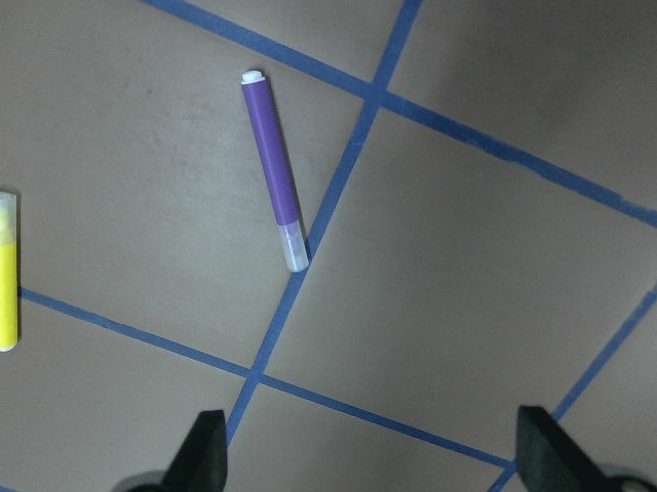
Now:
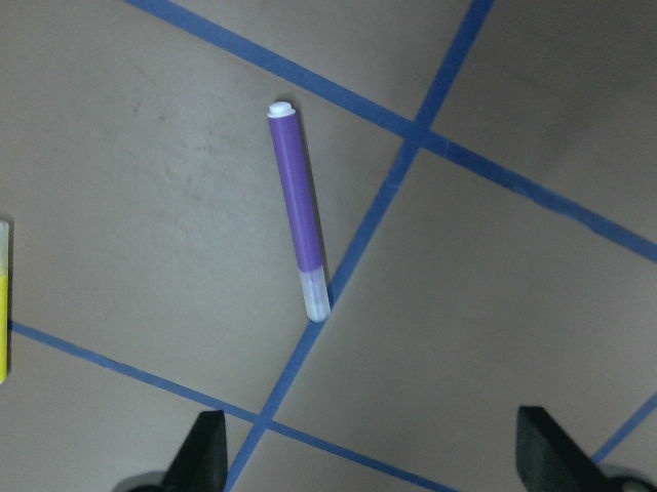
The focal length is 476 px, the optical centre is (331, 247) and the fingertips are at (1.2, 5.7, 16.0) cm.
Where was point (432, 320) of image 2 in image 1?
[403, 268]
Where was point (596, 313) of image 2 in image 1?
[553, 254]
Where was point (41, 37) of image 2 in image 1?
[40, 25]
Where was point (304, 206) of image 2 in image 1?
[278, 166]
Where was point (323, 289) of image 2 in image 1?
[301, 242]
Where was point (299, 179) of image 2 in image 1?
[272, 139]
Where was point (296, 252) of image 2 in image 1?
[274, 209]
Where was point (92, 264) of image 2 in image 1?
[92, 230]
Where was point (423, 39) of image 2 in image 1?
[373, 10]
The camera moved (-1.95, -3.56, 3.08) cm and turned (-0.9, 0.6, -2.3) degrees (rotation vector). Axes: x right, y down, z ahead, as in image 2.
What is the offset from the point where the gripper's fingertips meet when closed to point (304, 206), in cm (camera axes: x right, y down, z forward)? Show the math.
Same point in image 1: (278, 166)
Lens distortion: small
Without the rotation = (278, 166) rotated by (0.9, -0.6, 2.3) degrees = (276, 156)
Shift in y = 156 - 206 = -50 px
Pixels from centre = 156 - 247 = -91 px
Depth = (focal length · move down - pixels from centre · move ahead) / shift = (476 · (-3.56) - (-91) · 3.08) / (-50) = (-1694.56 - (-280.28)) / (-50) = -1414.28 / (-50) = 28.3 cm
Right of the camera = (x - centre x) · depth / focal length = (304 - 331) · 28.3 / 476 = -1.6 cm
Down from the camera = (y - centre y) · depth / focal length = (206 - 247) · 28.3 / 476 = -2.4 cm
Offset = (right, down, depth) - fingertips = (-1.6, -2.4, 28.3) - (1.2, 5.7, 16.0) = (-2.8, -8.1, 12.3) cm
Would the fingertips close on that exact spot? no
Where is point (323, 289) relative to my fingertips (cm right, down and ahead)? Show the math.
Same point in image 1: (301, 242)
Lens distortion: small
Without the rotation = (301, 242) rotated by (0.9, -0.6, 2.3) degrees = (296, 233)
Shift in y = 233 - 289 = -56 px
Pixels from centre = 233 - 247 = -14 px
Depth = (focal length · move down - pixels from centre · move ahead) / shift = (476 · (-3.56) - (-14) · 3.08) / (-56) = (-1694.56 - (-43.12)) / (-56) = -1651.44 / (-56) = 29.5 cm
Right of the camera = (x - centre x) · depth / focal length = (323 - 331) · 29.5 / 476 = -0.5 cm
Down from the camera = (y - centre y) · depth / focal length = (289 - 247) · 29.5 / 476 = 2.6 cm
Offset = (right, down, depth) - fingertips = (-0.5, 2.6, 29.5) - (1.2, 5.7, 16.0) = (-1.7, -3.1, 13.5) cm
Would the fingertips close on that exact spot? no
